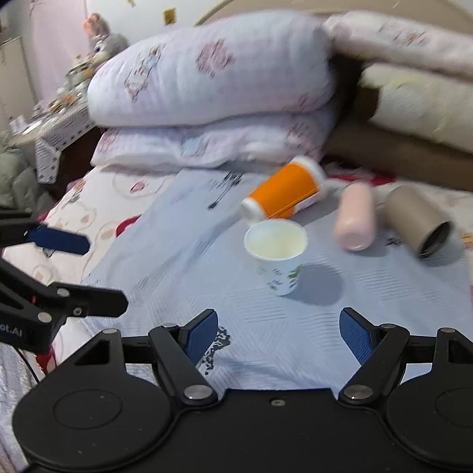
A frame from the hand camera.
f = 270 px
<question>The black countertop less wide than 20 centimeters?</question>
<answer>Not in frame</answer>
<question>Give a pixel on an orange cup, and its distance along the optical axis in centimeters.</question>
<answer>(286, 195), 41.4 centimeters</answer>
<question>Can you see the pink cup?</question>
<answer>Yes</answer>
